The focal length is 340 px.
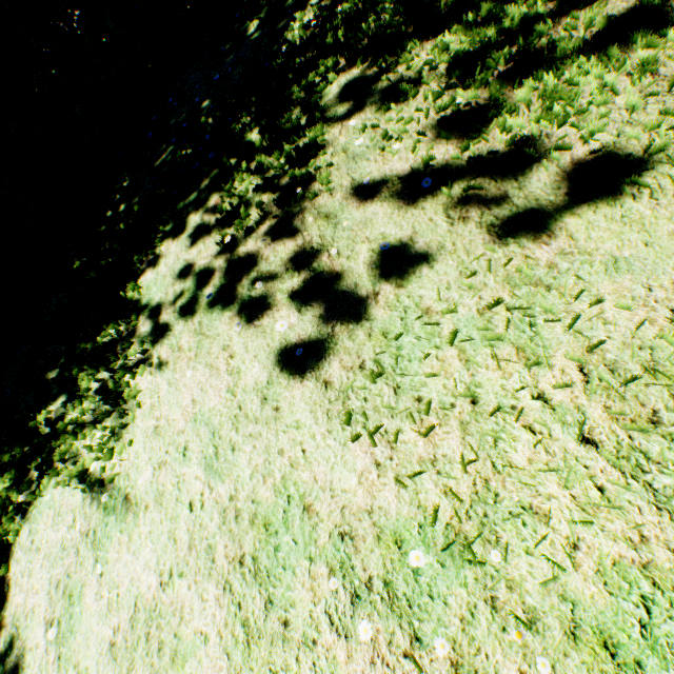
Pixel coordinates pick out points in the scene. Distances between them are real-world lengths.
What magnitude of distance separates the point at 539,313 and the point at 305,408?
1.61 metres

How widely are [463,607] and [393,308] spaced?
5.60 ft

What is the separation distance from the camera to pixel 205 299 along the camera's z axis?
3484 mm

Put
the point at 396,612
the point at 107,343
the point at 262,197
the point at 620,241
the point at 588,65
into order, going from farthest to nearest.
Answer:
1. the point at 107,343
2. the point at 262,197
3. the point at 588,65
4. the point at 620,241
5. the point at 396,612

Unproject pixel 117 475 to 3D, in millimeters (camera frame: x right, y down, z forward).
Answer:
(-2070, 1306, 3178)

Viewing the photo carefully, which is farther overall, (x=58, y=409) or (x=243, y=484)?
(x=58, y=409)

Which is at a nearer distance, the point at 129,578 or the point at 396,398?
the point at 396,398

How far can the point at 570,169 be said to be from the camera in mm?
2180

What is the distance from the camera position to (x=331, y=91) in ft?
12.1

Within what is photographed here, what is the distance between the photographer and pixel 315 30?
4.38m

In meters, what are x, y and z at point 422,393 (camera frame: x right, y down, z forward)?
(0.53, 0.35, 2.09)

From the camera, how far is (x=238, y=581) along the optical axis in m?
2.16

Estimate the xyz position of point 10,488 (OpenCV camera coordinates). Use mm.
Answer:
(-3999, 1848, 4121)

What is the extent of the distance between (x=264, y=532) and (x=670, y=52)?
3996 mm

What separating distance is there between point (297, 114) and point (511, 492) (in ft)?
13.8

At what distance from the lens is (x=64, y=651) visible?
2.72 m

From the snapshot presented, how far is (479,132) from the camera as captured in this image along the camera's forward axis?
2568 millimetres

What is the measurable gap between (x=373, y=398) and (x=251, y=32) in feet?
21.7

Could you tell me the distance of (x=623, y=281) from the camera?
182 cm

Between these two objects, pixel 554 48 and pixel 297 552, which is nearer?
pixel 297 552

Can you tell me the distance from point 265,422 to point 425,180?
221 centimetres

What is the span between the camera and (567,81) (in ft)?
7.75

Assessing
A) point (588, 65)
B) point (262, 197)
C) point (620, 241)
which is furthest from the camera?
point (262, 197)
